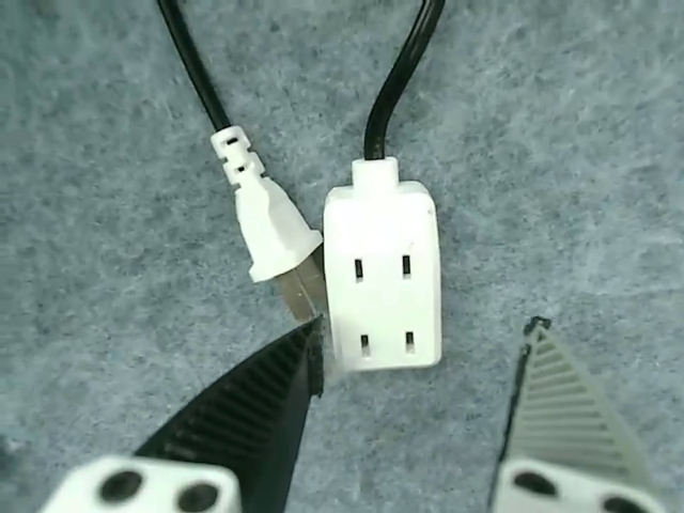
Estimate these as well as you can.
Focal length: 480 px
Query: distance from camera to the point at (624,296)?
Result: 141 millimeters
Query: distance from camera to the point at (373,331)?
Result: 127 millimeters
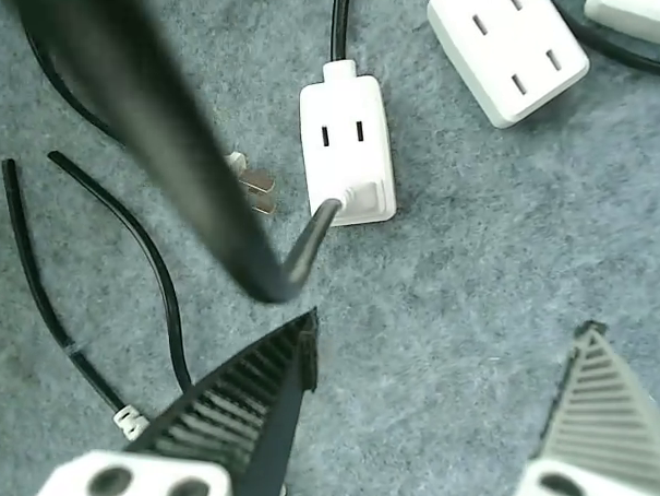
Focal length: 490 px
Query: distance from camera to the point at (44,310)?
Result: 228 millimeters
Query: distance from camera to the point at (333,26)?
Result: 175 millimeters
